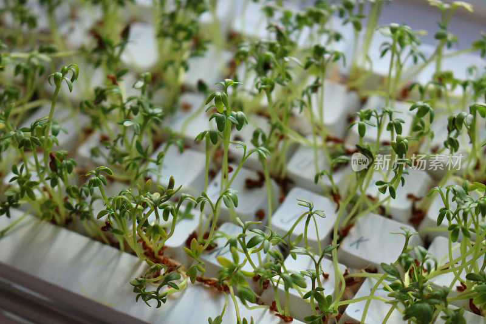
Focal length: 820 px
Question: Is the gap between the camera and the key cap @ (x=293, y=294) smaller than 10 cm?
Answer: No.

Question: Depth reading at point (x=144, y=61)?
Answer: 23.3 cm.

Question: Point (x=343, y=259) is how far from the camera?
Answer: 18.5 cm.

